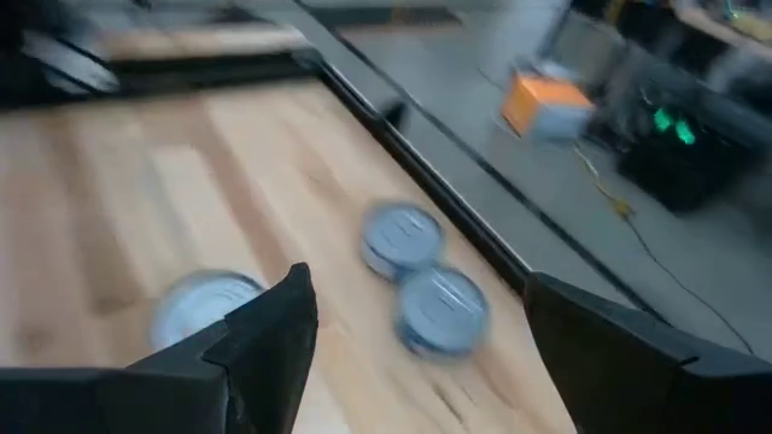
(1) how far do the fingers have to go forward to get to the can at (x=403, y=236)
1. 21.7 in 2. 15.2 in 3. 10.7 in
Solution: 3
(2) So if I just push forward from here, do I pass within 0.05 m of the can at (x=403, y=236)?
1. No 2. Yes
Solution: 1
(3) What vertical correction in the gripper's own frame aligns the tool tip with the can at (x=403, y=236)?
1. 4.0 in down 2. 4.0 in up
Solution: 1
